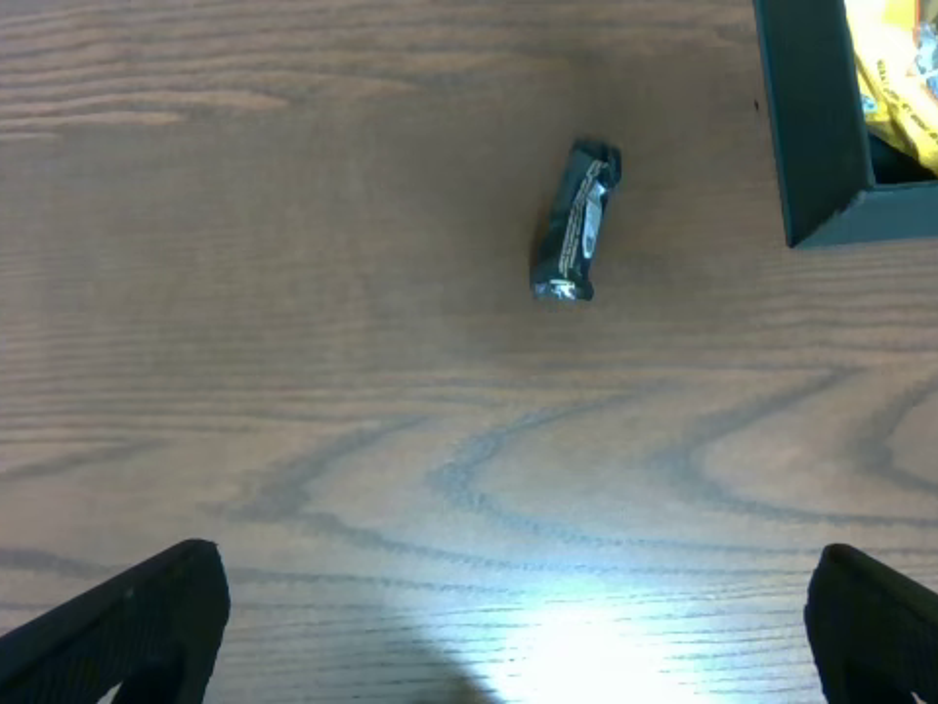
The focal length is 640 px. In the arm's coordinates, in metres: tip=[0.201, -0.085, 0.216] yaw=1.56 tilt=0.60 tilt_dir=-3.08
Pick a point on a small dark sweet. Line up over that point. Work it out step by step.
Small dark sweet: at (591, 176)
Spot straight below the gripper: (531, 483)
Error right in the picture ~ 0.028 m
Error up in the picture ~ 0.150 m
Picture right, in the arm's axes = (cos(yaw), sin(yaw)) = (cos(1.56), sin(1.56)) = (0.011, 1.000)
Picture up, in the arm's axes = (-sin(yaw), cos(yaw)) = (-1.000, 0.011)
Move = error right * picture right + error up * picture up = 0.028 * (0.011, 1.000) + 0.150 * (-1.000, 0.011) = (-0.150, 0.030) m
Target = tip + move = (0.201, -0.085) + (-0.150, 0.030) = (0.051, -0.055) m
Distance to move = sqrt((-0.150)**2 + 0.030**2) = 0.153 m
Lined up to begin with (within 0.02 m)? 0.153 >= 0.02, so no
